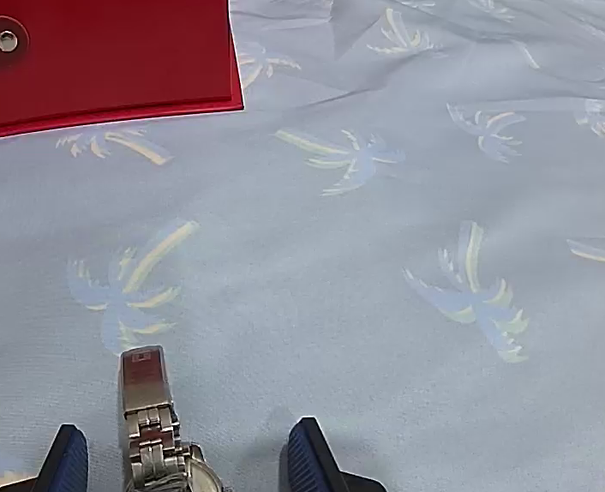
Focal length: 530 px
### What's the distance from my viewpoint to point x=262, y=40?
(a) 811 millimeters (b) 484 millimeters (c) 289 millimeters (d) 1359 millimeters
(c) 289 millimeters

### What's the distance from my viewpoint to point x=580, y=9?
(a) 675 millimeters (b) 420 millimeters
(b) 420 millimeters

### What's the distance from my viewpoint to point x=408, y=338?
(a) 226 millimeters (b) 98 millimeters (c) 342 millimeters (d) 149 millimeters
(d) 149 millimeters

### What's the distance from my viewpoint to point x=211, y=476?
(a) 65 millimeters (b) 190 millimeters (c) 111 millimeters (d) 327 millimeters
(c) 111 millimeters

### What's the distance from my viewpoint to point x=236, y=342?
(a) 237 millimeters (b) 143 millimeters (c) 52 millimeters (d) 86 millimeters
(b) 143 millimeters

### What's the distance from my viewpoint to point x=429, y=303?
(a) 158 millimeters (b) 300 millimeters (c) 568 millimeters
(a) 158 millimeters

